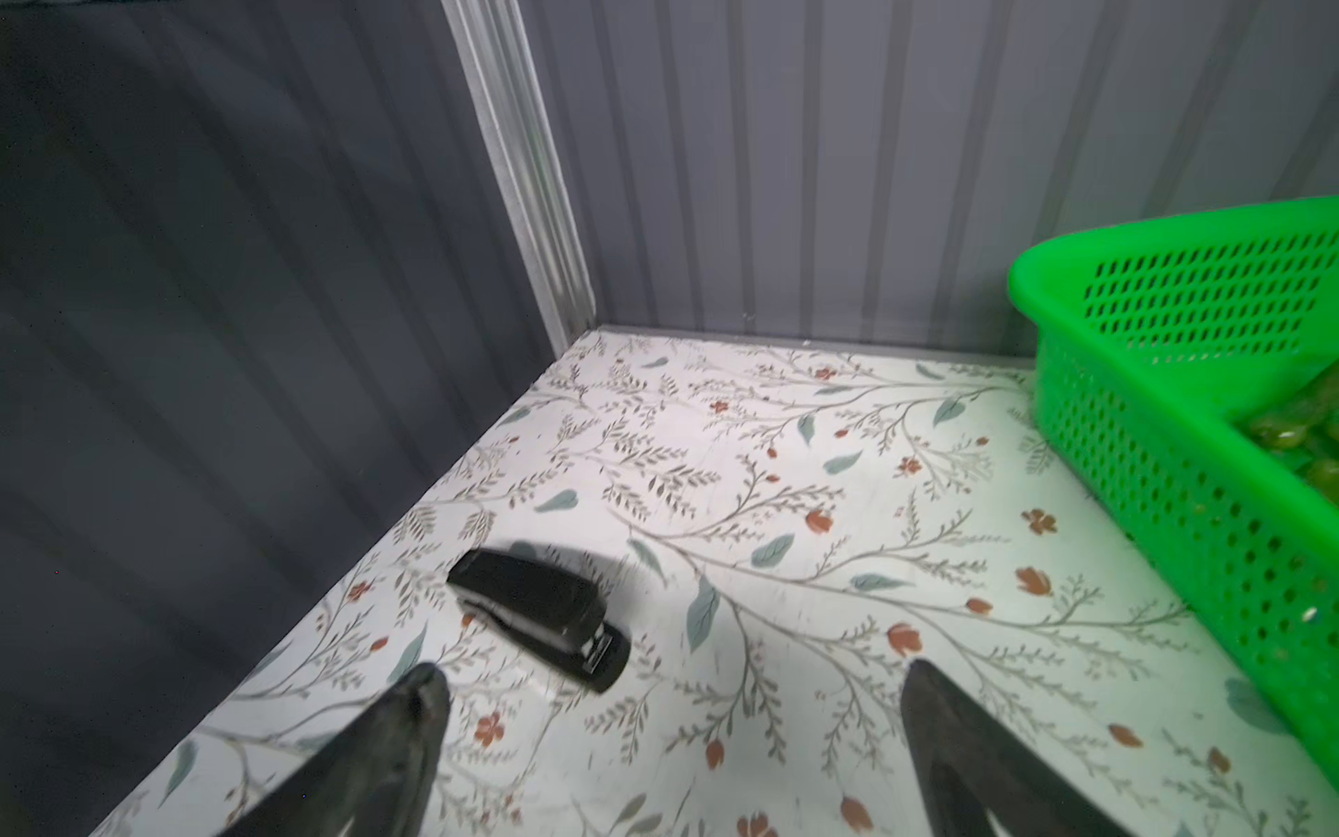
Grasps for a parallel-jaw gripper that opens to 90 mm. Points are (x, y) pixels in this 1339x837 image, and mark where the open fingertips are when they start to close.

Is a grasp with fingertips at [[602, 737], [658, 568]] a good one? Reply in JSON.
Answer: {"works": false, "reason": "slips"}

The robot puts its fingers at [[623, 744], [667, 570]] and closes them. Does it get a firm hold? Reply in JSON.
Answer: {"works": false, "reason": "misses"}

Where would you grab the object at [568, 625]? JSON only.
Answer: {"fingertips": [[483, 673], [555, 557]]}

